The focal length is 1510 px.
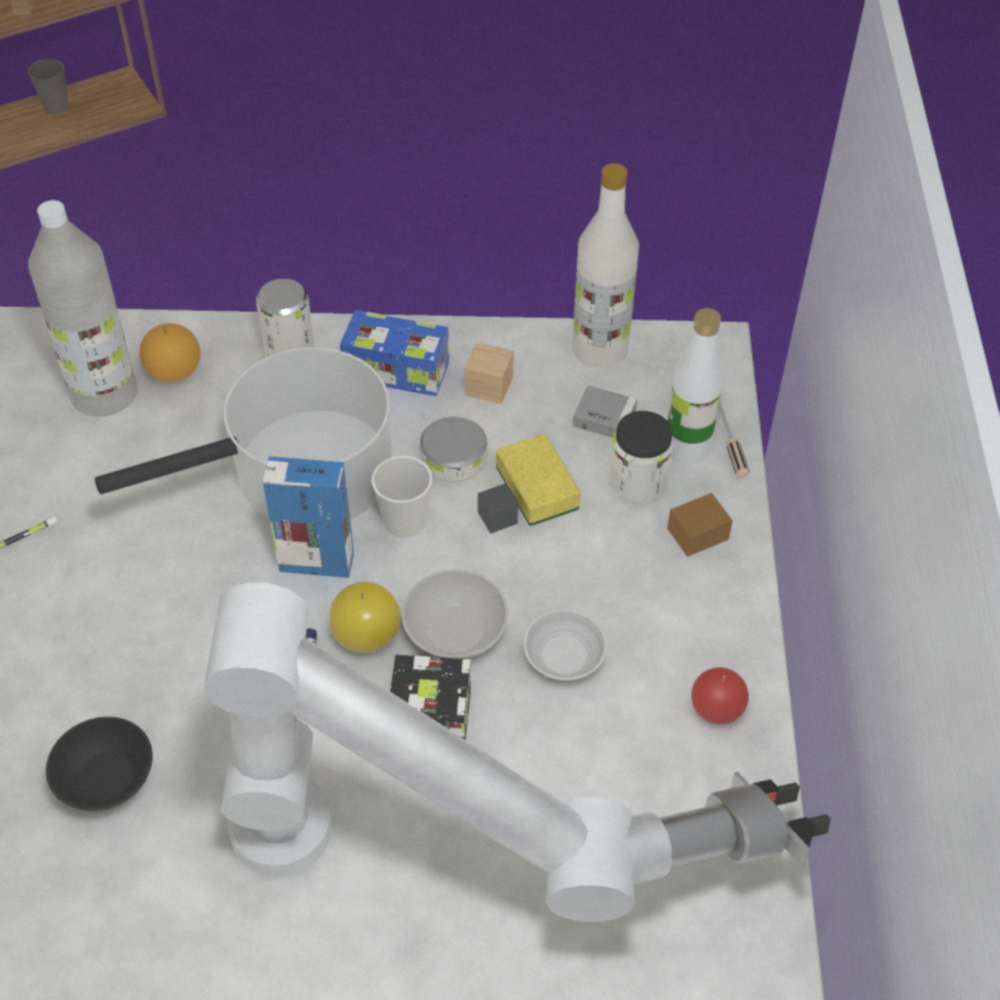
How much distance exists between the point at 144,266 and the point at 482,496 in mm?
1606

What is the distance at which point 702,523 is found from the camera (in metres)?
1.81

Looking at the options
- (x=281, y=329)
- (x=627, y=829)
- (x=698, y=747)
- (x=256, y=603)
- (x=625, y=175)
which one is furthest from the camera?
(x=281, y=329)

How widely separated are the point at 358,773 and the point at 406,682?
113 mm

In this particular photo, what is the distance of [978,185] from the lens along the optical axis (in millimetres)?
3365

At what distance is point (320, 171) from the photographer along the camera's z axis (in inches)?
133.16

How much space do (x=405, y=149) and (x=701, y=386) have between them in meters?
1.81

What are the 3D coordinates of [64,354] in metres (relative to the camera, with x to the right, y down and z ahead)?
(-0.544, -0.182, 1.885)

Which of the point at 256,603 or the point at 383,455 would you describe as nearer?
the point at 256,603

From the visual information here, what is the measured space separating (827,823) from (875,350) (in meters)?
0.50

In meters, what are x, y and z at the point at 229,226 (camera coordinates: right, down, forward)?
(-0.585, -0.591, 3.265)

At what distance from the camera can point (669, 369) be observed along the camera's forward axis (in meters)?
2.03

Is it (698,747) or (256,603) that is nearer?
(256,603)

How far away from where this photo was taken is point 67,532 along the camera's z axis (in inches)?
72.77

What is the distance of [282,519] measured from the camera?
172.9cm

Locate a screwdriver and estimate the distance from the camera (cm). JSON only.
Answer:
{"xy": [735, 450], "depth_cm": 191.5}

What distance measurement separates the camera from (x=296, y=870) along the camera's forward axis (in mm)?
1562

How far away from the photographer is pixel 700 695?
1.65m
